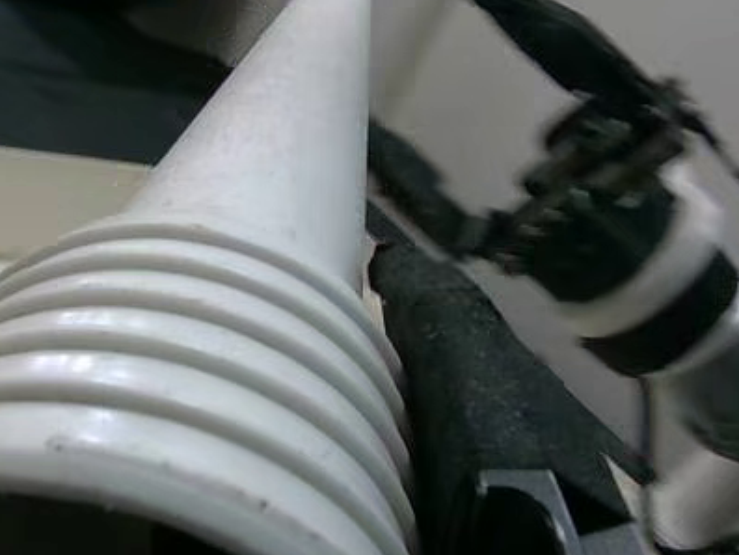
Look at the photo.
- farther of the spot at pixel <531, 365> and the spot at pixel <228, 503>: spot at pixel <531, 365>
- front-most of the spot at pixel <62, 257>, the spot at pixel <693, 365>: spot at pixel <62, 257>
- the spot at pixel <453, 358> depth value (inches): 2.8
- viewer distance to the spot at pixel <322, 317> (inches): 2.5
- sensor-to-spot at pixel <356, 338> distance (inches): 2.6
